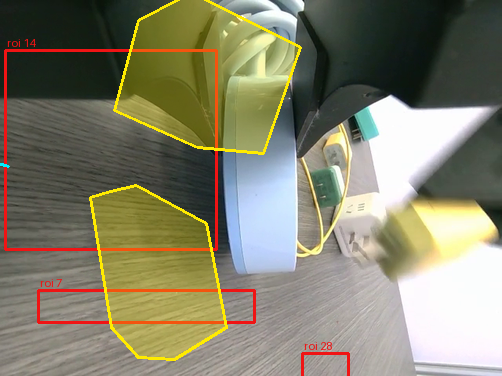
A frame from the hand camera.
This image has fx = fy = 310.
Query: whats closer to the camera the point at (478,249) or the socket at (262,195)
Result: the socket at (262,195)
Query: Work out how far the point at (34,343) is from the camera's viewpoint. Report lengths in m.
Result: about 0.090 m
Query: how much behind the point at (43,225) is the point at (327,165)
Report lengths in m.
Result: about 0.312 m
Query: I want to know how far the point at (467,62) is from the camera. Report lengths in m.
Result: about 0.032 m
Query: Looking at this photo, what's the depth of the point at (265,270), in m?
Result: about 0.132 m
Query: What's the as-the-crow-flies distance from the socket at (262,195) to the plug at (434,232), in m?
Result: about 0.089 m
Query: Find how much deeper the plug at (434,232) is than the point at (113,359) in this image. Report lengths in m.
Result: about 0.034 m
